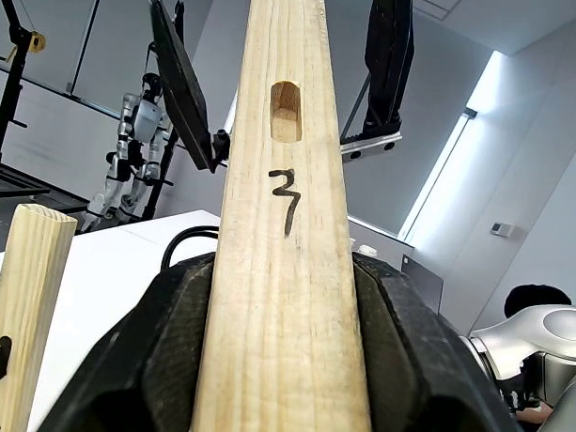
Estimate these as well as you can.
Ranking the spot at pixel (261,340) and the spot at pixel (250,185) by distance from the camera, which comes out farther?

the spot at pixel (250,185)

Ranking the spot at pixel (288,360) and the spot at pixel (234,141) by distance from the camera, which comes out farther?

the spot at pixel (234,141)

Tell me how far into the scene the leg at pixel (287,226) sits, measured from the camera.

0.081 m

What's the as-the-crow-flies distance from the spot at pixel (250,185) to the spot at pixel (288,360)?

0.050 m

